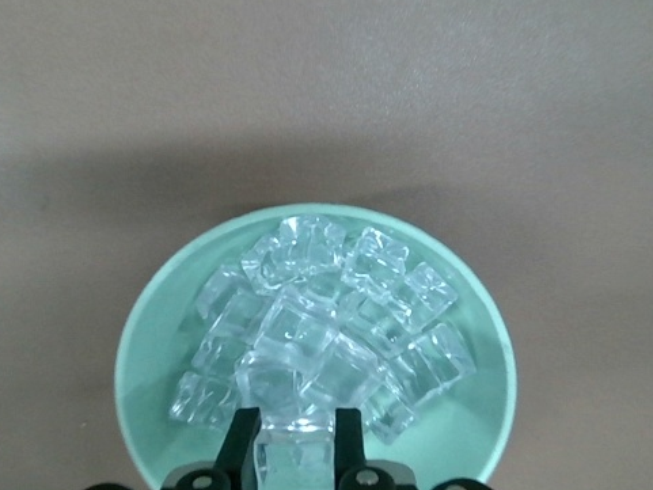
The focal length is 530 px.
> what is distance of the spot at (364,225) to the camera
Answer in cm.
Maybe 17.9 cm.
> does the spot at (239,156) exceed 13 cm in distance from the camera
Yes
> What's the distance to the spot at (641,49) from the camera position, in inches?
Estimated at 7.8 in.
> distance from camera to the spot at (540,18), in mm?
Depth: 195 mm.
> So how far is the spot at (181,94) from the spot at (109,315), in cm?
I'd say 9.8 cm.
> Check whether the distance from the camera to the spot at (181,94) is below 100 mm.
No
